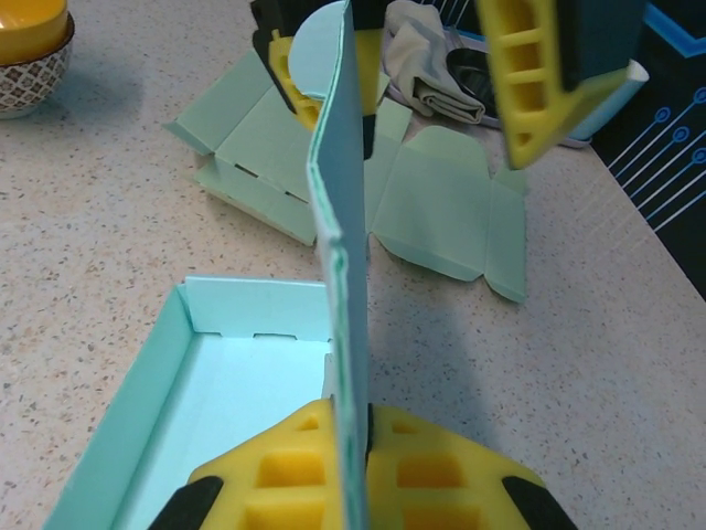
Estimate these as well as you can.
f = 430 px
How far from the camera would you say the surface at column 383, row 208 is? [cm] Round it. 38
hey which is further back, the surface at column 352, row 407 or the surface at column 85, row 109 surface at column 85, row 109
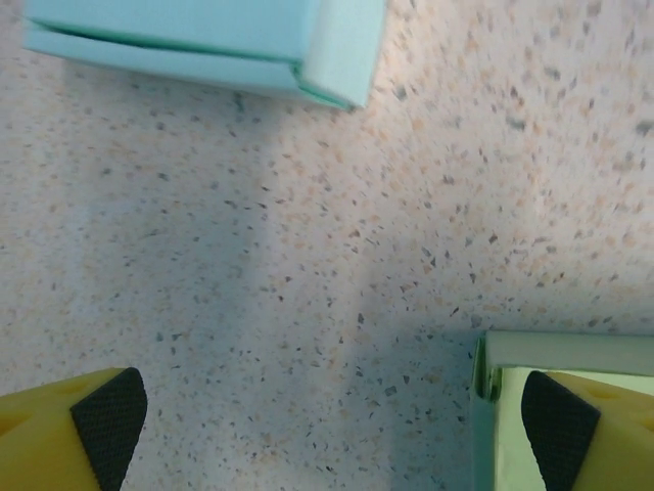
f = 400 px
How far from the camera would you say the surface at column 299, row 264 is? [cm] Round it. 15
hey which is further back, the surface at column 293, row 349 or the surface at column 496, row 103 surface at column 293, row 349
